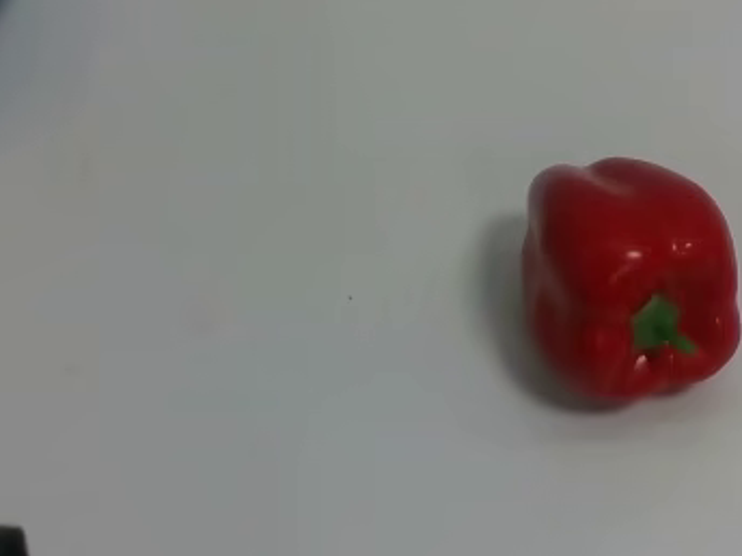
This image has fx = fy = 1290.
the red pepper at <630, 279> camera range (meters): 0.42
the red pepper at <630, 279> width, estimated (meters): 0.07
